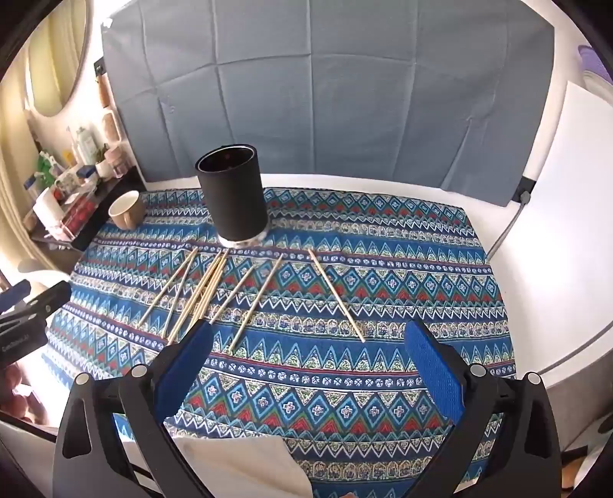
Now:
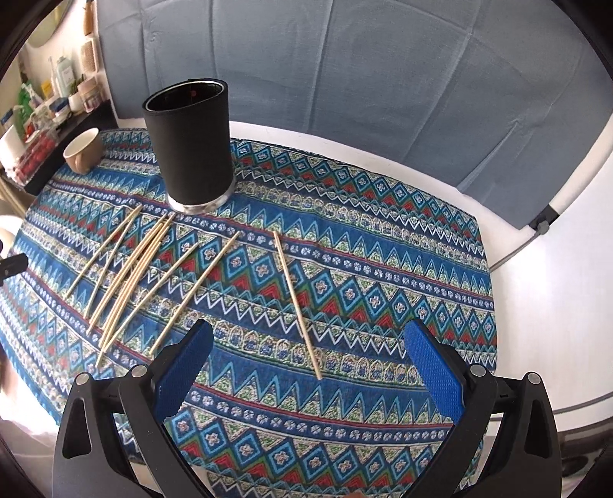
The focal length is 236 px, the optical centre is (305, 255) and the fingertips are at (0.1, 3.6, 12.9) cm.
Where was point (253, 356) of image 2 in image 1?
[312, 335]
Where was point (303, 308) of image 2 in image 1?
[341, 296]
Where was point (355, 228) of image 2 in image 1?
[366, 236]
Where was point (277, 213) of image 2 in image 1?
[308, 237]
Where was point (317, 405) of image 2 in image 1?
[366, 362]
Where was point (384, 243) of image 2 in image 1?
[390, 242]
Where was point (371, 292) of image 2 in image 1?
[387, 278]
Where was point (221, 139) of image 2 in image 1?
[256, 189]
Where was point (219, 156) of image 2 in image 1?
[256, 202]
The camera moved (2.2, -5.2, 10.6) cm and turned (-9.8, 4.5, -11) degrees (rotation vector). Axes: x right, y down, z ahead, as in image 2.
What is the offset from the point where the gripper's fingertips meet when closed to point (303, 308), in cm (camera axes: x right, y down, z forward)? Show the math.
Match in image 1: (341, 296)
Lens distortion: small
With the camera's turn undone = (341, 296) rotated by (9.8, -4.5, 11) degrees = (317, 259)
Disparity in y = 259 − 308 = -49 px
Pixels from centre = 259 − 255 = 4 px
Depth = (focal length × move down − pixels from centre × move ahead) / disparity = (236 × (-5.2) − 4 × 10.6) / (-49) = (-1227.2 − 42.4) / (-49) = -1269.6 / (-49) = 25.9 cm
Right of the camera ≈ -0.2 cm
Down from the camera ≈ 6.0 cm
Offset = (right, down, depth) − fingertips = (-0.2, 6.0, 25.9) − (0.1, 3.6, 12.9) = (-0.3, 2.4, 13.0) cm
Between the fingers? no
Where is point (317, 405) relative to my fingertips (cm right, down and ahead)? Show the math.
Match in image 1: (366, 362)
Lens distortion: too large to triangulate
Depth by eye ≈ 21.3 cm
Right of the camera ≈ 1.3 cm
Down from the camera ≈ 15.9 cm
Offset = (right, down, depth) − fingertips = (1.3, 15.9, 21.3) − (0.1, 3.6, 12.9) = (1.2, 12.3, 8.4) cm
Between the fingers? no
